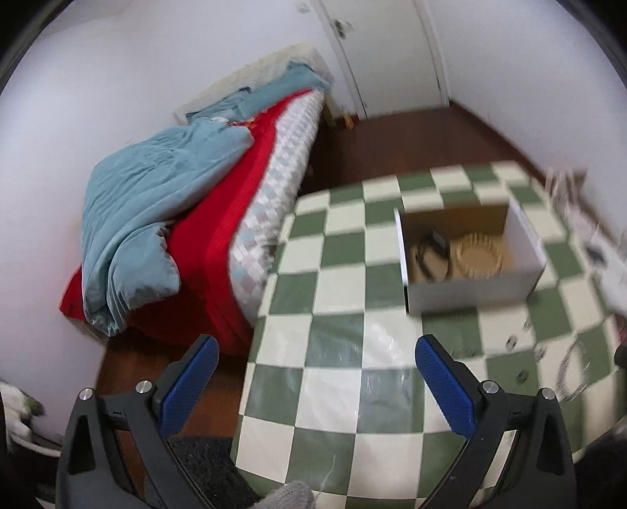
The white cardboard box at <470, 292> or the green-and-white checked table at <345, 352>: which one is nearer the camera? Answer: white cardboard box
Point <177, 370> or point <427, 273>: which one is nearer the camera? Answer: point <177, 370>
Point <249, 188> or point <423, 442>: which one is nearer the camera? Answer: point <423, 442>
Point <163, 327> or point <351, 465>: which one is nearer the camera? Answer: point <351, 465>
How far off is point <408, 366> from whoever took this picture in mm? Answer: 249
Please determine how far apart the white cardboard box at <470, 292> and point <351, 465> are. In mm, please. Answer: 237
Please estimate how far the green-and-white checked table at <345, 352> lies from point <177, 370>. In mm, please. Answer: 243
